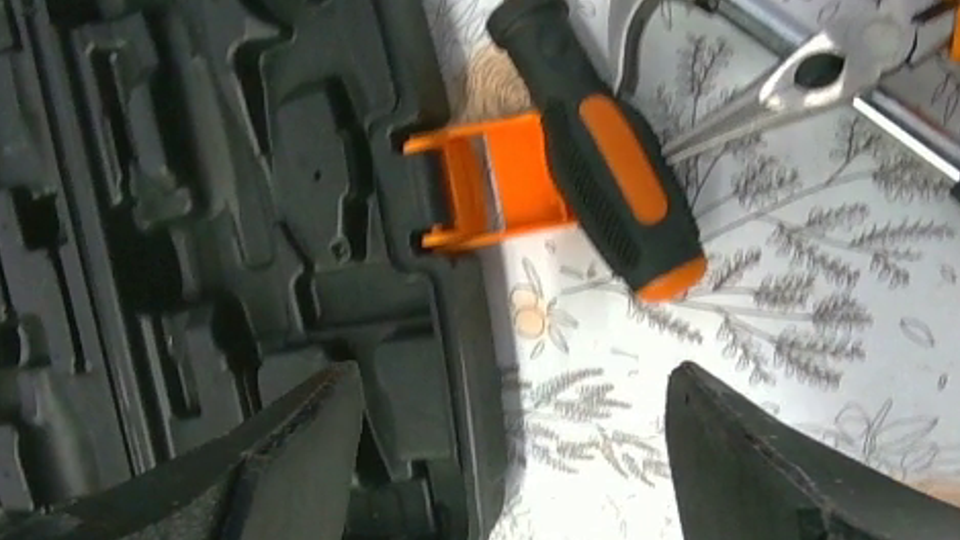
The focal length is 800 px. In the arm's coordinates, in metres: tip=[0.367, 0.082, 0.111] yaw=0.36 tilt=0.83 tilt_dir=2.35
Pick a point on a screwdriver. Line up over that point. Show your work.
Screwdriver: pixel (611, 168)
Going straight down, the gripper lands at: (655, 296)
Offset right in the picture ≈ -0.005 m
Offset up in the picture ≈ 0.039 m
Picture right, in the arm's axes = (cos(yaw), sin(yaw)) = (cos(0.36), sin(0.36)) = (0.936, 0.352)
Picture up, in the arm's axes = (-sin(yaw), cos(yaw)) = (-0.352, 0.936)
Move = offset right × picture right + offset up × picture up = -0.005 × (0.936, 0.352) + 0.039 × (-0.352, 0.936) = (-0.018, 0.035) m
New position = tip + move = (0.367, 0.082) + (-0.018, 0.035) = (0.349, 0.117) m
Distance to move = √((-0.018)² + 0.035²) = 0.039 m
Lined up before moving (within 0.02 m)? 0.039 ≥ 0.02, so no
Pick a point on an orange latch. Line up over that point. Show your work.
Orange latch: pixel (500, 187)
Going straight down, the gripper lands at: (655, 296)
Offset right in the picture ≈ -0.048 m
Offset up in the picture ≈ 0.033 m
Picture right, in the arm's axes = (cos(yaw), sin(yaw)) = (cos(0.36), sin(0.36)) = (0.936, 0.352)
Picture up, in the arm's axes = (-sin(yaw), cos(yaw)) = (-0.352, 0.936)
Move = offset right × picture right + offset up × picture up = -0.048 × (0.936, 0.352) + 0.033 × (-0.352, 0.936) = (-0.057, 0.014) m
New position = tip + move = (0.367, 0.082) + (-0.057, 0.014) = (0.310, 0.096) m
Distance to move = √((-0.057)² + 0.014²) = 0.059 m
Lined up before moving (within 0.02 m)? 0.059 ≥ 0.02, so no
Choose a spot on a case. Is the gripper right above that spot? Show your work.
Case: pixel (142, 207)
Going straight down, the gripper lands at: (655, 296)
Offset right in the picture ≈ -0.189 m
Offset up in the picture ≈ 0.025 m
Picture right, in the arm's axes = (cos(yaw), sin(yaw)) = (cos(0.36), sin(0.36)) = (0.936, 0.352)
Picture up, in the arm's axes = (-sin(yaw), cos(yaw)) = (-0.352, 0.936)
Move = offset right × picture right + offset up × picture up = -0.189 × (0.936, 0.352) + 0.025 × (-0.352, 0.936) = (-0.186, -0.043) m
New position = tip + move = (0.367, 0.082) + (-0.186, -0.043) = (0.181, 0.039) m
Distance to move = √((-0.186)² + (-0.043)²) = 0.191 m
Lined up (within 0.02 m)? 0.191 ≥ 0.02, so no
